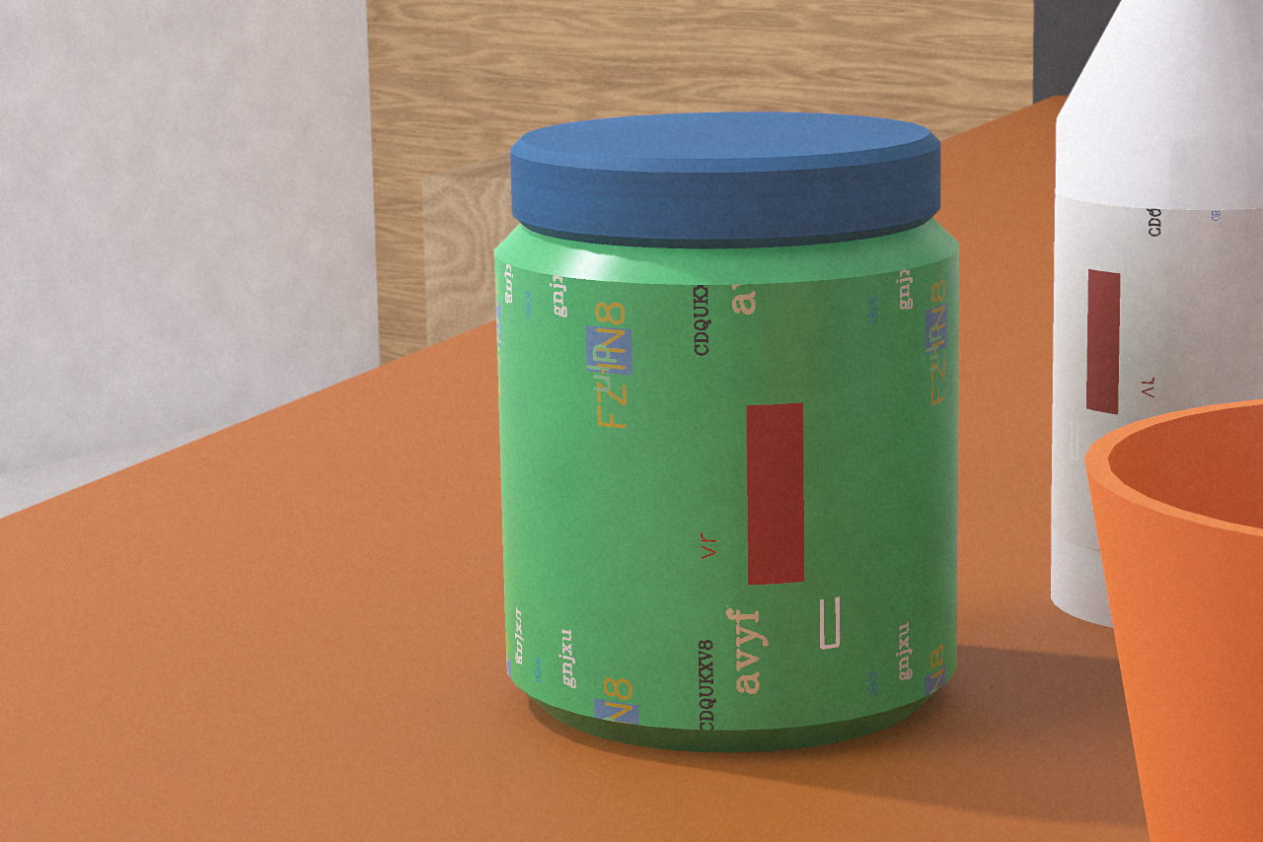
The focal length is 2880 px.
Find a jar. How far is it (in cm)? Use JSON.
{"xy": [728, 427], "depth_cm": 47.5}
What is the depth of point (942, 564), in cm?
50.3
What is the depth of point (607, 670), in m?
0.491
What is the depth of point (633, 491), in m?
0.481
